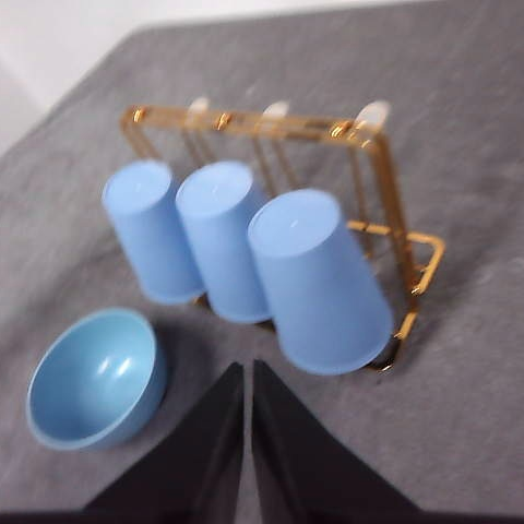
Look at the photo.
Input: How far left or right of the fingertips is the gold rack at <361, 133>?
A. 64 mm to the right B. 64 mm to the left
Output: A
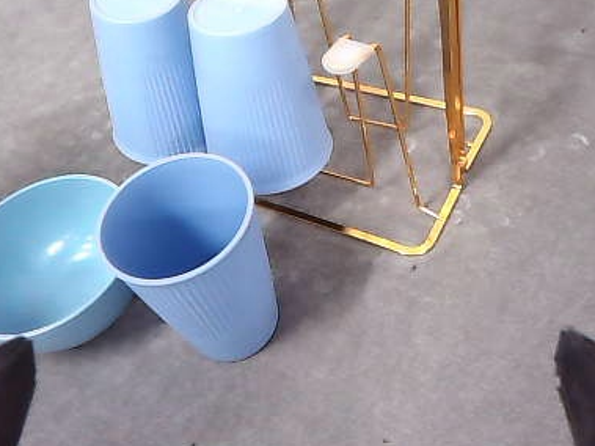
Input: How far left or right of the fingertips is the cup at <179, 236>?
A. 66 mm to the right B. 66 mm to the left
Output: B
